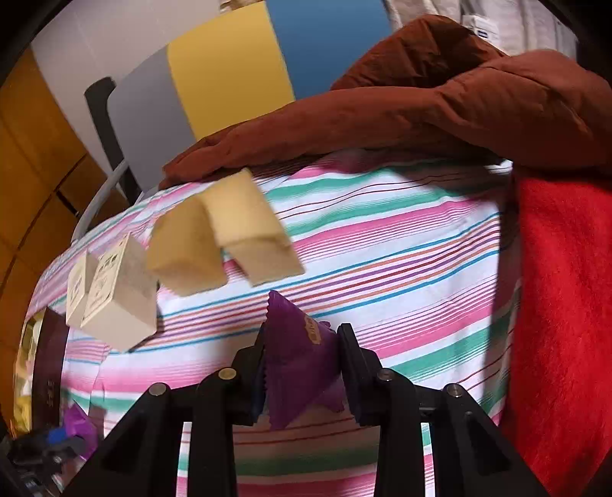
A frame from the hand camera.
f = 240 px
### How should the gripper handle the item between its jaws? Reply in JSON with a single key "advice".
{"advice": "Hold it with light, steady pressure so the thin wrapper does not tear and the contents are not crushed."}

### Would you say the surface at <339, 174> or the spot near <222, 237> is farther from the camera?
surface at <339, 174>

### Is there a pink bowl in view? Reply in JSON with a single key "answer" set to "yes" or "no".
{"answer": "no"}

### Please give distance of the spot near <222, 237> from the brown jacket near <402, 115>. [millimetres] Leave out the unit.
164

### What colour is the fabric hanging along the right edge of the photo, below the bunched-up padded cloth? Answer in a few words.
Bright red

